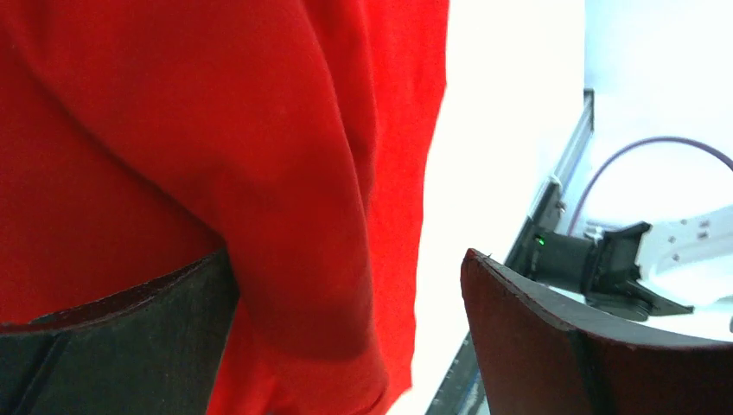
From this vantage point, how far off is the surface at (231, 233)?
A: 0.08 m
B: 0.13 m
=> B: 0.13 m
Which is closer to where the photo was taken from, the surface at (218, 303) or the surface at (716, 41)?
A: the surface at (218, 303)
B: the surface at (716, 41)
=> A: the surface at (218, 303)
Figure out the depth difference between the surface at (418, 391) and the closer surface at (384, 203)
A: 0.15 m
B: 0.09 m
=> B: 0.09 m
